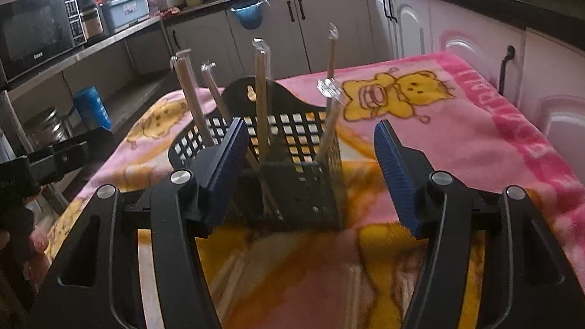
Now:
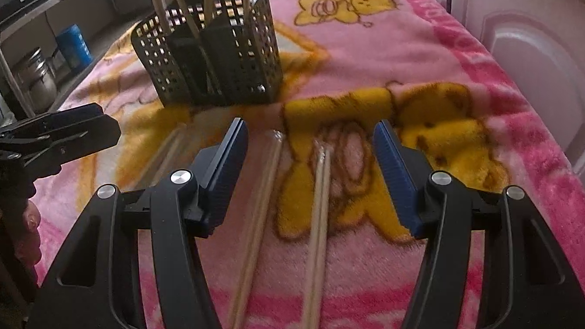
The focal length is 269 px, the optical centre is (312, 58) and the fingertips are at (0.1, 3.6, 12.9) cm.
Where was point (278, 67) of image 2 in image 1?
[342, 182]
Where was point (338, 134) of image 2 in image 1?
[417, 261]
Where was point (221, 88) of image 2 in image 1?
[282, 215]
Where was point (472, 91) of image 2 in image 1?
[541, 193]
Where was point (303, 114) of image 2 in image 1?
[380, 243]
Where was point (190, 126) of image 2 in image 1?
[250, 255]
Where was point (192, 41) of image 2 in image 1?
[249, 172]
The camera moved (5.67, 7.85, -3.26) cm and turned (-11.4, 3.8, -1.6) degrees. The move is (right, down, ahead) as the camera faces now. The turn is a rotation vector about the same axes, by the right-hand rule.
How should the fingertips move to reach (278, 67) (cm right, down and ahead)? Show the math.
Same point in image 1: (342, 182)
Lens distortion: too large to triangulate
Depth ≈ 34.8 cm
Right of the camera = (x − centre x) × depth / focal length = (278 − 312) × 34.8 / 269 = -4.4 cm
Down from the camera = (y − centre y) × depth / focal length = (67 − 58) × 34.8 / 269 = 1.2 cm
Offset = (right, down, depth) − fingertips = (-4.4, 1.2, 34.8) − (0.1, 3.6, 12.9) = (-4.5, -2.4, 21.9) cm
Between the fingers? no
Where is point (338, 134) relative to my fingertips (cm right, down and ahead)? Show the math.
Same point in image 1: (417, 261)
Lens distortion: too large to triangulate
Depth ≈ 25.8 cm
Right of the camera ≈ 2.6 cm
Down from the camera ≈ 7.5 cm
Offset = (right, down, depth) − fingertips = (2.6, 7.5, 25.8) − (0.1, 3.6, 12.9) = (2.5, 3.9, 12.9) cm
Between the fingers? no
